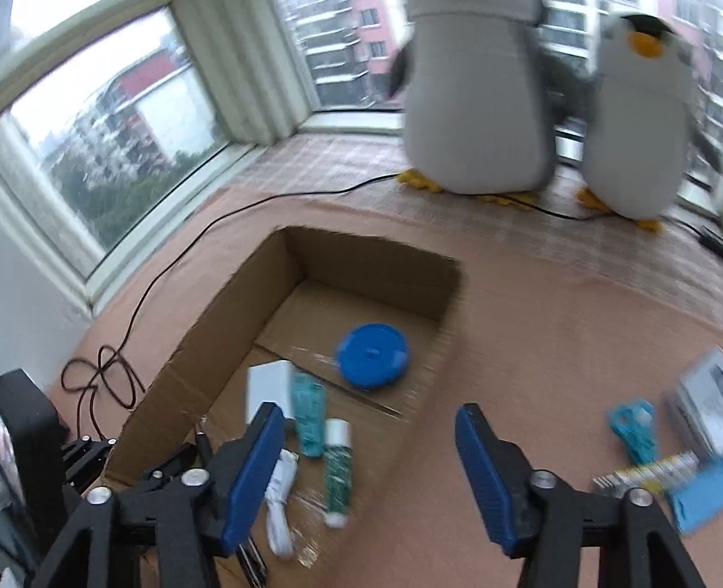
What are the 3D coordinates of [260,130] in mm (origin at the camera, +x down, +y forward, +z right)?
(-292, 557, -180)

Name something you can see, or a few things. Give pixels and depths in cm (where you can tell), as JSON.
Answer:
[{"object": "box", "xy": [208, 334], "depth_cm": 25.4}, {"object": "blue card", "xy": [707, 493]}, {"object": "printed strip", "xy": [645, 476], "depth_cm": 13.7}, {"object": "clothespin", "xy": [638, 435], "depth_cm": 15.3}]

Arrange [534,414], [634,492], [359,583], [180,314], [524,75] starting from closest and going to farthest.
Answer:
[634,492], [359,583], [534,414], [524,75], [180,314]

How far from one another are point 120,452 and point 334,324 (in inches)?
7.95

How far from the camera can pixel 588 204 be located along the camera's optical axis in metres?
0.310

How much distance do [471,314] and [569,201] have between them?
0.193m

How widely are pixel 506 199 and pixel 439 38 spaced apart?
0.177 metres

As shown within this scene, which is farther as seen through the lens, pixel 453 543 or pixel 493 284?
pixel 493 284

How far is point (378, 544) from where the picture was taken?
6.90 inches

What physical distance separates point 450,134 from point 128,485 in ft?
1.369

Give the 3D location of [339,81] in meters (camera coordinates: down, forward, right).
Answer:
(-0.354, 0.504, -0.038)

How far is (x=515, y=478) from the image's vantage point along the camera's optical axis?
70 millimetres

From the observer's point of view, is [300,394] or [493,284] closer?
[300,394]

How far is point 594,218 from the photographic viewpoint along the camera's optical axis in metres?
0.301

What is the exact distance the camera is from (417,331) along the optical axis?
260 millimetres

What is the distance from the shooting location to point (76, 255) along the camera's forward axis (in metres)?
0.402

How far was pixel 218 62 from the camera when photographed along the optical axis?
17.78 inches

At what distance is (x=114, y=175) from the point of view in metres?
0.422
